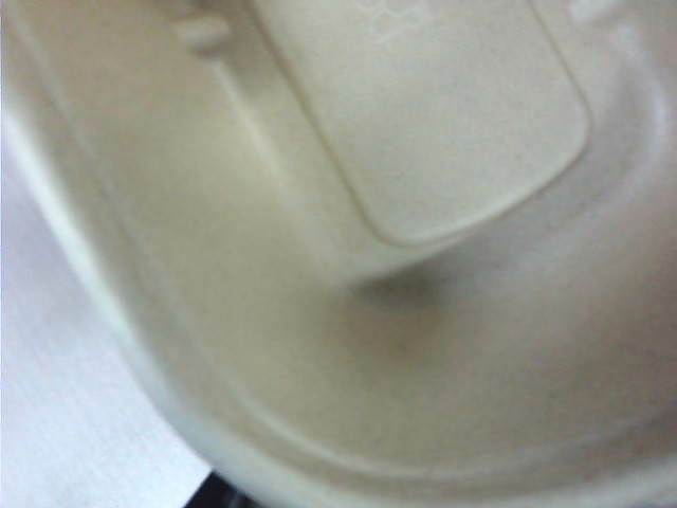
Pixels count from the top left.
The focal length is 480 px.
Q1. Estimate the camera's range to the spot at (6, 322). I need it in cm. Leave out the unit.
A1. 10.8

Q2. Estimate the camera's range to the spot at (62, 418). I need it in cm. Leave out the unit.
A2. 10.8

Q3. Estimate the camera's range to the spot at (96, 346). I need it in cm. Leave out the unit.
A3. 10.6

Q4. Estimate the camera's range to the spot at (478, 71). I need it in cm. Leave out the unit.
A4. 9.7

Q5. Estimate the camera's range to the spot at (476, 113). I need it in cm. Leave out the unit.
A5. 9.8

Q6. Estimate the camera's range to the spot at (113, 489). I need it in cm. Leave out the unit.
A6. 10.8

